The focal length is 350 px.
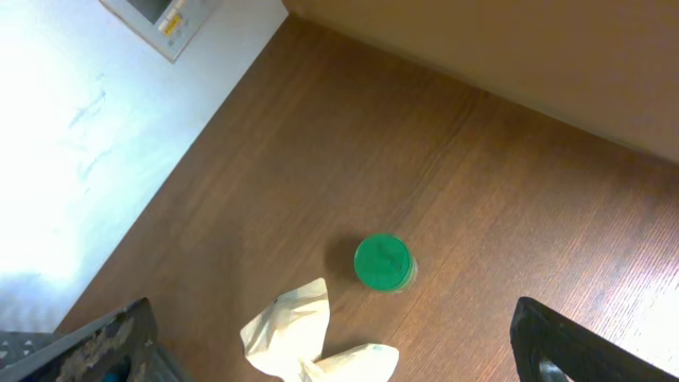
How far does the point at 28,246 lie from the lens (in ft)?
1.685

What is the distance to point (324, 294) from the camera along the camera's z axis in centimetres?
48.1

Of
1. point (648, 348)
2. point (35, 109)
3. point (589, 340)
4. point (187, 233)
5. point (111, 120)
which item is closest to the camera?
point (589, 340)

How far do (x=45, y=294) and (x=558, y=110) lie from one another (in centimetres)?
84.7

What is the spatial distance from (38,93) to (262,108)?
316 millimetres

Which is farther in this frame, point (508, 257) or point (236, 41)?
point (236, 41)

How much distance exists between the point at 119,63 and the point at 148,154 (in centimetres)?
16.4

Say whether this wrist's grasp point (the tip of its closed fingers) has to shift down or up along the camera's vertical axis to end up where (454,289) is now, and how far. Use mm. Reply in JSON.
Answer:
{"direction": "down", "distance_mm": 94}

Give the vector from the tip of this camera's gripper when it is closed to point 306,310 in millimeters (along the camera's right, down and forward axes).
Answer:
(-40, 126, 362)

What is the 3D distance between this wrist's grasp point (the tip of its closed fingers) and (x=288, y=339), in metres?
0.383

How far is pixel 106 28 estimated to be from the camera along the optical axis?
451 mm

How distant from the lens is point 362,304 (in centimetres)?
47.3

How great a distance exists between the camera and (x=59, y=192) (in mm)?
510

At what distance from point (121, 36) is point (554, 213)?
62.4 centimetres

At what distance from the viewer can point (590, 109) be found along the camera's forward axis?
42.7cm

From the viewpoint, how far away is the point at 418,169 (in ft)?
1.666

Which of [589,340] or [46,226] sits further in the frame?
[46,226]

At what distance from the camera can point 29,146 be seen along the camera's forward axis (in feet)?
1.475

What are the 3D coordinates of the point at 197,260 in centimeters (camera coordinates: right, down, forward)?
(-23.2, 11.9, 57.5)

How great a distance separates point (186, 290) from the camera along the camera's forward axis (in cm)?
56.4

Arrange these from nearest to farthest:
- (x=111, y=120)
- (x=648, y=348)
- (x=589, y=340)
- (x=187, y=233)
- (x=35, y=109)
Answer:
(x=589, y=340) < (x=648, y=348) < (x=35, y=109) < (x=111, y=120) < (x=187, y=233)

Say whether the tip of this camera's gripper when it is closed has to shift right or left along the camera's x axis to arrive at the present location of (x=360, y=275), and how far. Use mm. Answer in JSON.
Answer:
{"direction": "right", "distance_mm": 28}

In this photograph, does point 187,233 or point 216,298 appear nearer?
point 216,298

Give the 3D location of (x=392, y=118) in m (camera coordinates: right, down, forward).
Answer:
(0.088, -0.113, 0.546)

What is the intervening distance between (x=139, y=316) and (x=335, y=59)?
0.595 m

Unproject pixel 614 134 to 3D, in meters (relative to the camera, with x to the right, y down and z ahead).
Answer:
(0.355, -0.071, 0.435)

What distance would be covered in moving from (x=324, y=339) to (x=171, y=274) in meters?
0.292
